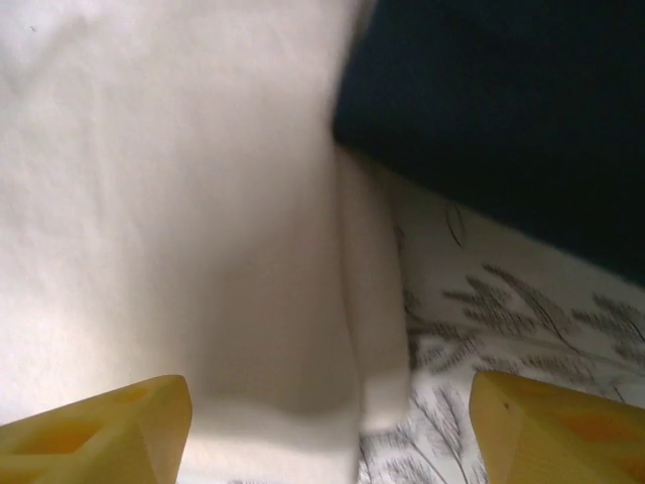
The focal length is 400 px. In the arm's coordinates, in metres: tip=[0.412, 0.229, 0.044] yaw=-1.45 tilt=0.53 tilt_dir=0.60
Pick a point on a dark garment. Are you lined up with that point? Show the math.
Dark garment: at (505, 105)
Going straight down, the gripper lands at: (342, 375)
Error right in the image ≈ 0.043 m
Error up in the image ≈ 0.068 m
Image right, in the arm's axes = (cos(yaw), sin(yaw)) = (cos(-1.45), sin(-1.45)) = (0.121, -0.993)
Image up, in the arm's axes = (-sin(yaw), cos(yaw)) = (0.993, 0.121)
Move = error right × image right + error up × image up = 0.043 × (0.121, -0.993) + 0.068 × (0.993, 0.121) = (0.073, -0.034) m
Goal = tip + move = (0.412, 0.229) + (0.073, -0.034) = (0.485, 0.195) m
Length of the move = √(0.073² + (-0.034)²) = 0.081 m
Lined up (within 0.02 m)? 0.081 ≥ 0.02, so no
